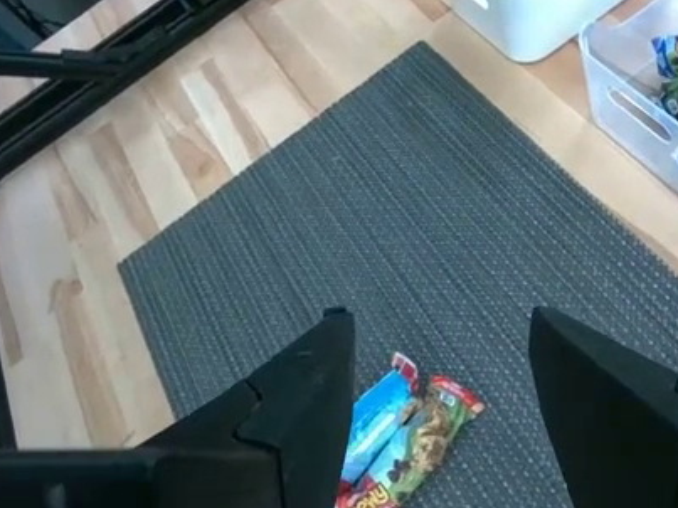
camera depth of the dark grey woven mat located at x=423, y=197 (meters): 0.440
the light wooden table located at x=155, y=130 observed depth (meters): 0.599
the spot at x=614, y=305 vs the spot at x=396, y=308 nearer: spot at x=614, y=305
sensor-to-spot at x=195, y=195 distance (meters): 0.537
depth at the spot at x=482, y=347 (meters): 0.372
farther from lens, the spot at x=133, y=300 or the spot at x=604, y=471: spot at x=133, y=300
